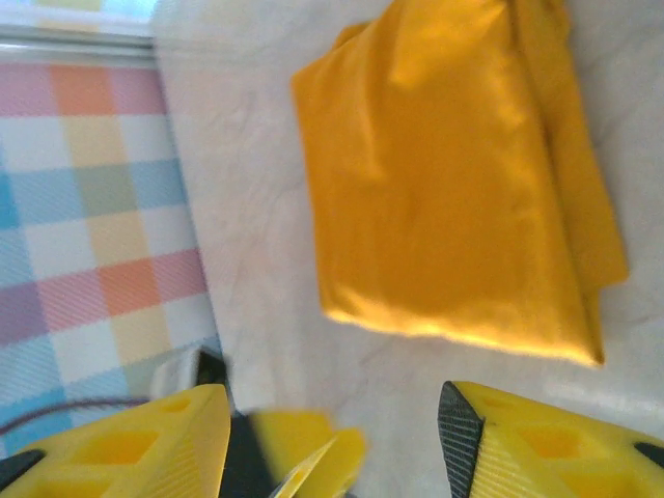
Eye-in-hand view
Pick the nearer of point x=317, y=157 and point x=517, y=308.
Point x=517, y=308

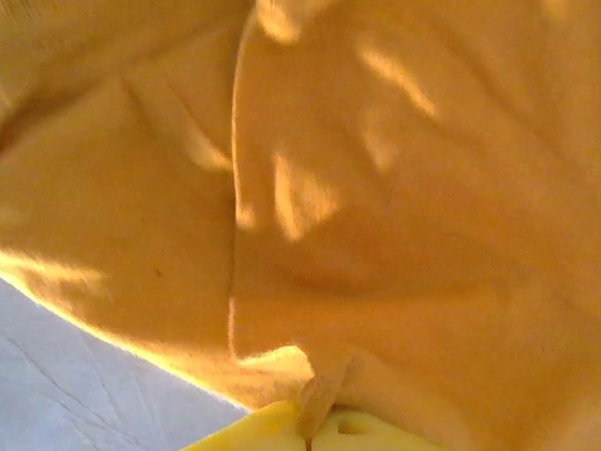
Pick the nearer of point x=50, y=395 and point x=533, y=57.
Point x=533, y=57

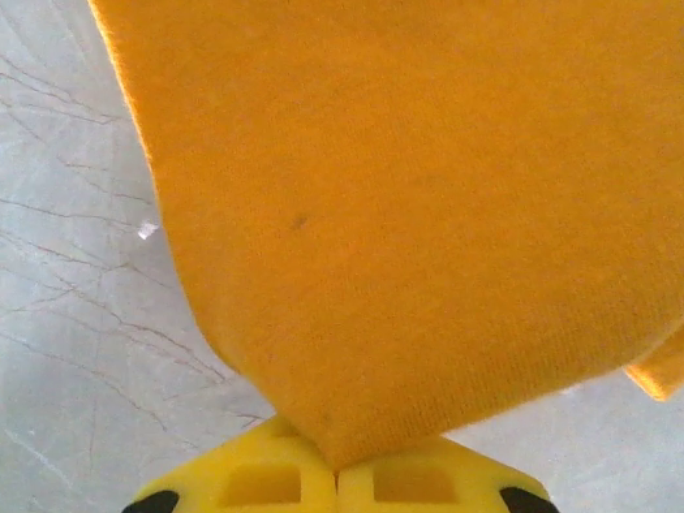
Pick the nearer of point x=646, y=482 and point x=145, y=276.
Point x=145, y=276

